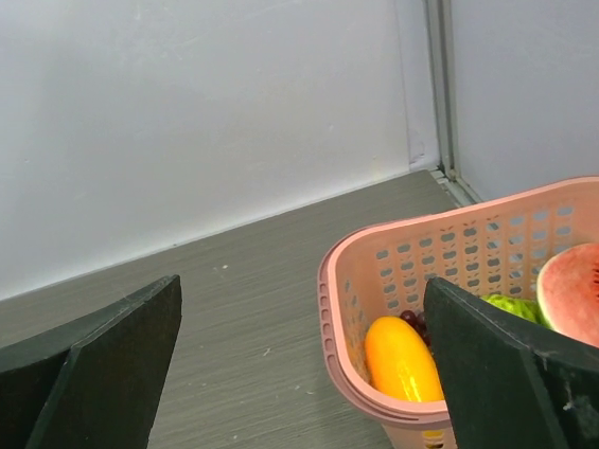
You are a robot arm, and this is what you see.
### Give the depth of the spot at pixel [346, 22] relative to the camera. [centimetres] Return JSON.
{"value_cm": 64.9}

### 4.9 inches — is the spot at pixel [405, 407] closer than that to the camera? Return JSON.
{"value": false}

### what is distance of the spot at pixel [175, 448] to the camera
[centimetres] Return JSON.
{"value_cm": 46.3}

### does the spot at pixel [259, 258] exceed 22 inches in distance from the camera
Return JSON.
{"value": true}

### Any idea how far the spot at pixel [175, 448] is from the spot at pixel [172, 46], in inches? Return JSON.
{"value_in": 21.9}

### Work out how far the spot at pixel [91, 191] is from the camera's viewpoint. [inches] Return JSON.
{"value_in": 29.5}

